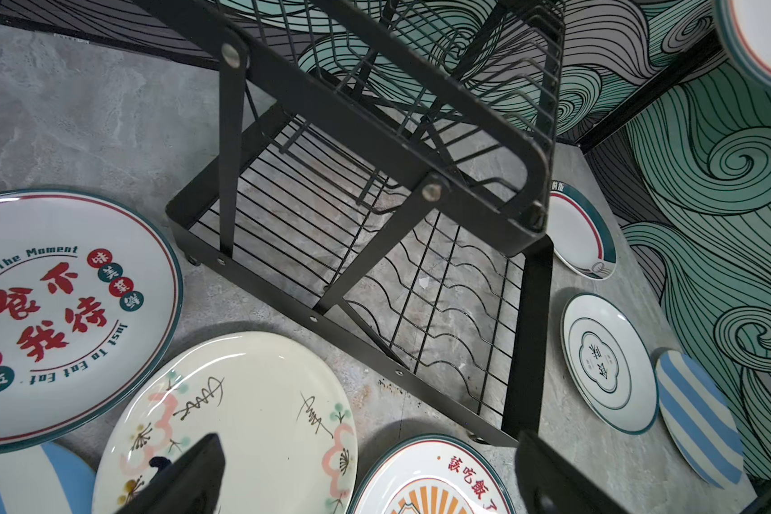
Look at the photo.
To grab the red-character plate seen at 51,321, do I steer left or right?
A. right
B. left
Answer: B. left
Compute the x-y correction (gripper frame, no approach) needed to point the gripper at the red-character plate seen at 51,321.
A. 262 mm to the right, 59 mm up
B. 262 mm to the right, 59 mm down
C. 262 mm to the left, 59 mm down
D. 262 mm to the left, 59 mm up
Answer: C. 262 mm to the left, 59 mm down
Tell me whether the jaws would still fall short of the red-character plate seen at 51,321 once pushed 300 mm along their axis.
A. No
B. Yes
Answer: A. No
